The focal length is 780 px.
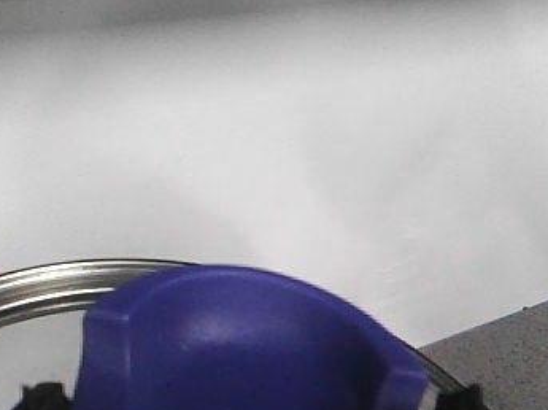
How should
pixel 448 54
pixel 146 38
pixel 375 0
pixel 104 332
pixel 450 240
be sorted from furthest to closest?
pixel 450 240
pixel 448 54
pixel 375 0
pixel 146 38
pixel 104 332

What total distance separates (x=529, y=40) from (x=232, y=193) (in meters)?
0.209

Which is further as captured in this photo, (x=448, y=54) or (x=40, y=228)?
(x=448, y=54)

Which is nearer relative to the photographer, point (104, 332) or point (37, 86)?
point (104, 332)

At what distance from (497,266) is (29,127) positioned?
365 millimetres

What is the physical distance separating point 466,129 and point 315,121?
0.116m

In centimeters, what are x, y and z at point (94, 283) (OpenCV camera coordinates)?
(-4.5, 2.0, 19.6)

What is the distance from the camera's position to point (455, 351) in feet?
1.847

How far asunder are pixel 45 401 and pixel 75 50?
0.254 m

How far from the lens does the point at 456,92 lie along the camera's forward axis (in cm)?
46.4

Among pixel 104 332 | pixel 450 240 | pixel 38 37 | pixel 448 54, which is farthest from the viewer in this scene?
pixel 450 240

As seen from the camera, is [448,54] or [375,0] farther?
[448,54]

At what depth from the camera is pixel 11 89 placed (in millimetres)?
321

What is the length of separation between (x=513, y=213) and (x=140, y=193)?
0.288 meters

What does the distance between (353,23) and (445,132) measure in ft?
0.350

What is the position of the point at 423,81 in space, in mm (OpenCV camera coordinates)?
(84, -69, 446)

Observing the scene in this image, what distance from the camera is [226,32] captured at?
14.38 inches

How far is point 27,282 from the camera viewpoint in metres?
0.191

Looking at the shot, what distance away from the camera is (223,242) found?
42.0 centimetres

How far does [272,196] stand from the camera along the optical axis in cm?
42.4

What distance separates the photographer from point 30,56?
1.048 feet

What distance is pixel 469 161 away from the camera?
0.498 m

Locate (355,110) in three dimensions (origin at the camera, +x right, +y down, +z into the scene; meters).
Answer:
(0.044, -0.051, 0.428)
